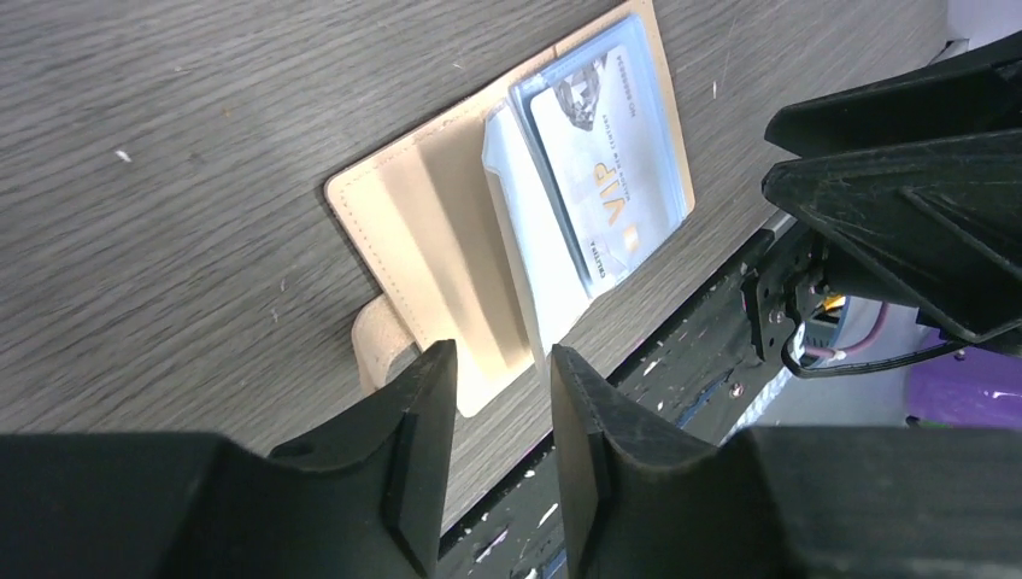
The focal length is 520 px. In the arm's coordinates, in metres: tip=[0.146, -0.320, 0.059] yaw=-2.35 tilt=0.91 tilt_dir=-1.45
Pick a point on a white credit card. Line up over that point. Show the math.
White credit card: pixel (598, 129)
Spot straight below the gripper: (424, 323)
Gap right in the image ≈ 0.074 m
Gap up in the image ≈ 0.069 m
Image right, in the arm's axes = (cos(yaw), sin(yaw)) = (cos(-2.35), sin(-2.35)) = (-0.703, -0.711)
Image up, in the arm's axes = (-sin(yaw), cos(yaw)) = (0.711, -0.703)
Move = gap right * image right + gap up * image up = 0.074 * (-0.703, -0.711) + 0.069 * (0.711, -0.703) = (-0.003, -0.101) m
New position = tip + move = (0.146, -0.320) + (-0.003, -0.101) = (0.143, -0.421) m
Distance to move = sqrt((-0.003)^2 + (-0.101)^2) = 0.101 m
Lined up before the move (within 0.02 m)? 0.101 >= 0.02, so no
